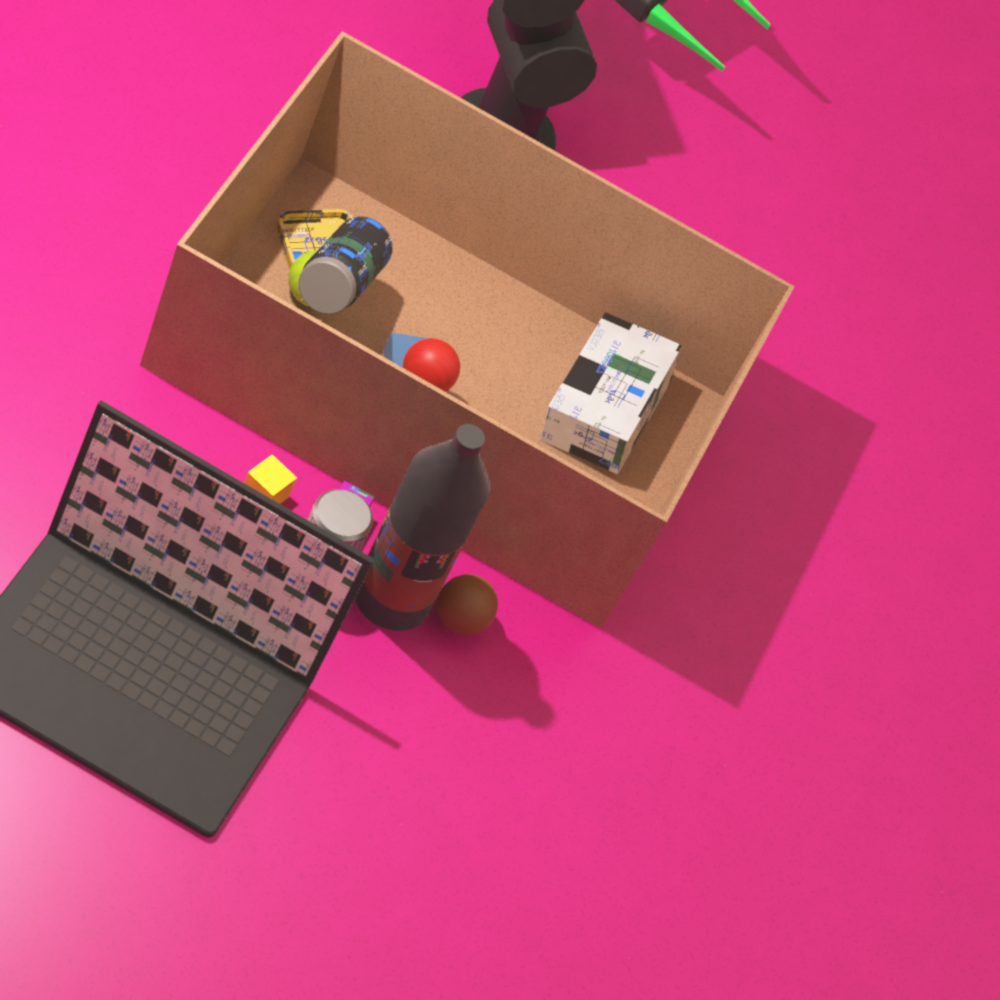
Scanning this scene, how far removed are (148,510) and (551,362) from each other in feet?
2.047

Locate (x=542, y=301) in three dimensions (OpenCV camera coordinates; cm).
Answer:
(5.1, -24.0, 336.3)

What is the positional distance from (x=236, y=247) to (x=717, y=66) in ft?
2.148

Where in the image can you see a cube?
[271, 479]

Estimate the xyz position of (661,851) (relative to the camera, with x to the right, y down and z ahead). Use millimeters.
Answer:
(173, 377, 2977)

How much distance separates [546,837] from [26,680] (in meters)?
0.570

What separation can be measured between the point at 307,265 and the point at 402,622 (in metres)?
0.415

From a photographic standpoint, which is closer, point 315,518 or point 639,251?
point 315,518

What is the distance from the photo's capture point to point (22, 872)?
2749 mm

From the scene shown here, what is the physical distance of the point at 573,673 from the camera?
3.074 metres

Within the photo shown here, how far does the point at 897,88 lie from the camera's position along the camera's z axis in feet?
12.357

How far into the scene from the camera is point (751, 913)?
2967mm

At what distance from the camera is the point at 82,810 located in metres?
2.806

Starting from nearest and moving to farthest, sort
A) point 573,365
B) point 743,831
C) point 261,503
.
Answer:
1. point 261,503
2. point 743,831
3. point 573,365

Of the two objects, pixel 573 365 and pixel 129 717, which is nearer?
pixel 129 717

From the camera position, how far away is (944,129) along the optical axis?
147.55 inches

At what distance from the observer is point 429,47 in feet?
11.655

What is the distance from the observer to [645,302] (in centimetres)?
330.5

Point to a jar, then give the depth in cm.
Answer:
(345, 265), 309.2 cm
